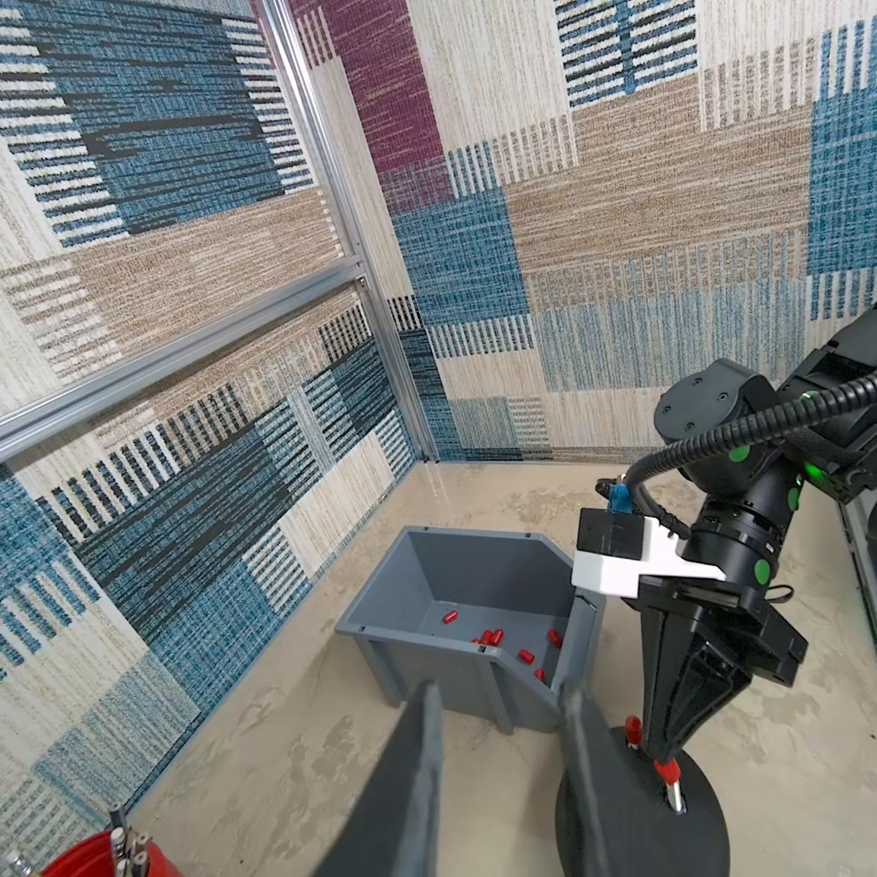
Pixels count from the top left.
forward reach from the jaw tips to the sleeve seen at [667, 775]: 12.4 centimeters
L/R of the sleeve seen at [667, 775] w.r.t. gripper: Right
